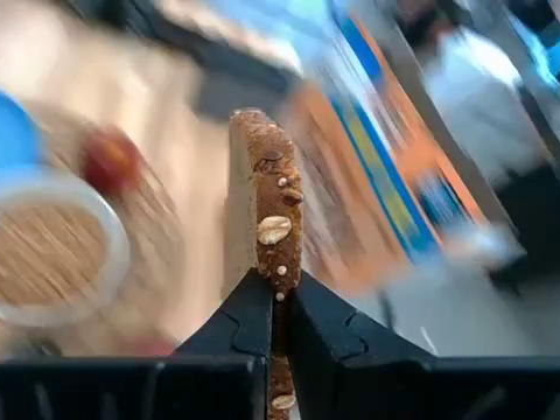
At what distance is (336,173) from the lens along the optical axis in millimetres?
356

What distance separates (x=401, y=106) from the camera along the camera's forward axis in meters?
0.296

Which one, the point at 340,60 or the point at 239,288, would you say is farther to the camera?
the point at 340,60

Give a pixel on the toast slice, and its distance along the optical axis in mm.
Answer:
[265,198], 98 mm

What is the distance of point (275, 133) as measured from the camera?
106 mm

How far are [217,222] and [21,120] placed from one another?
28.4cm

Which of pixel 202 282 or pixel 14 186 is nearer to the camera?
pixel 14 186

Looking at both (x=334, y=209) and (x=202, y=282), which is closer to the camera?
(x=334, y=209)

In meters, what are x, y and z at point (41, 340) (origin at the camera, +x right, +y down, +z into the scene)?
(-0.243, 0.133, 0.364)

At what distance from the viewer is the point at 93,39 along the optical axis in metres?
0.611

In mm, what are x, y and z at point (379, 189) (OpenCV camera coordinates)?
(79, -16, 314)

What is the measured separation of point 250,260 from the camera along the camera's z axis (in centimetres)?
11.2

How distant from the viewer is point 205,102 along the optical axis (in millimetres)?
661

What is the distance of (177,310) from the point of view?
0.465m

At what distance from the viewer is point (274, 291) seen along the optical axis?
9.3 centimetres

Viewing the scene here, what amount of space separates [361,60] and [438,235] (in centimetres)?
15.6

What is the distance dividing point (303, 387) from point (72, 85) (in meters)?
0.601

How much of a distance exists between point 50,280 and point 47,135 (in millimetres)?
221
